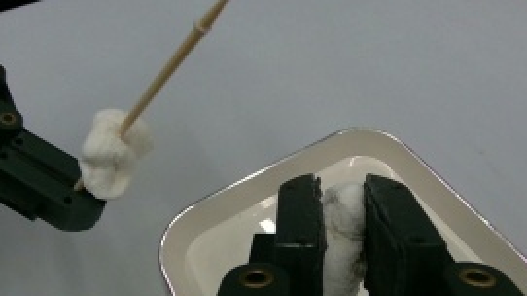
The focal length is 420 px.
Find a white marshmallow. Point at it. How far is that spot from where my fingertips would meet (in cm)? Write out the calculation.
Where the fingertips would meet: pixel (335, 207), depth ≈ 11.2 cm
White marshmallow: pixel (109, 158), depth ≈ 12.0 cm
Forward = object depth − fingertip depth = 12.0 − 11.2 = 0.8 cm
Right of the fingertips ≈ -6.4 cm
Down from the fingertips ≈ -1.3 cm
Distance = √(forward² + right² + down²) = √(0.8² + (-6.4)² + (-1.3)²) = 6.6 cm
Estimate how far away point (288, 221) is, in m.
0.085
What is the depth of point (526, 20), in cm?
34.4
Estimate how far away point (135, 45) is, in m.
0.359
